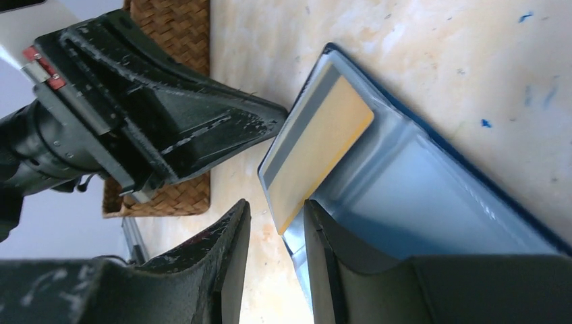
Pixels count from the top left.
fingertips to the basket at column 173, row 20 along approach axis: 22.9 cm
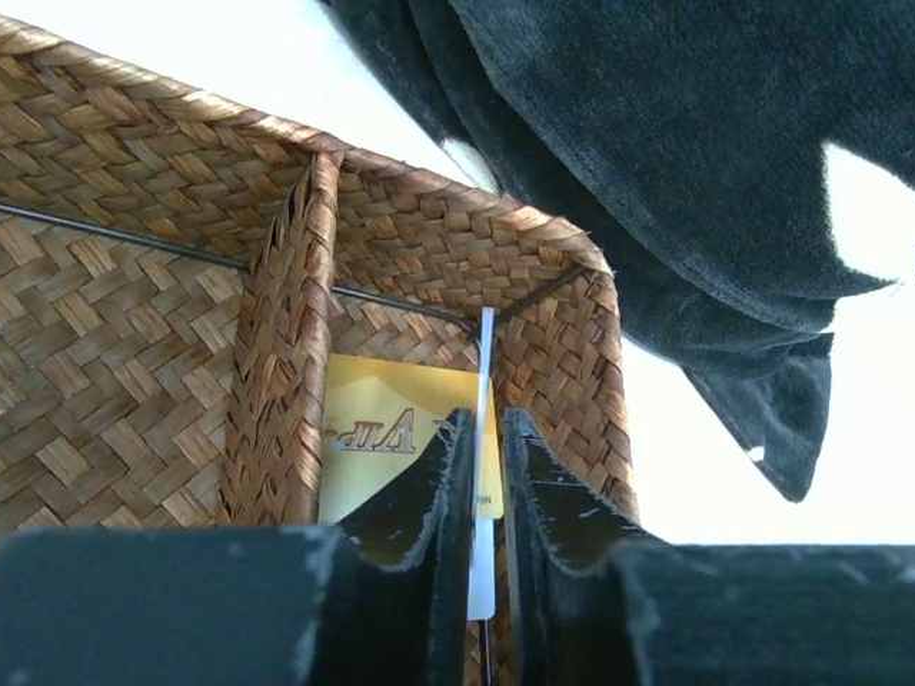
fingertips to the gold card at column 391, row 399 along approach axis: 3.8 cm
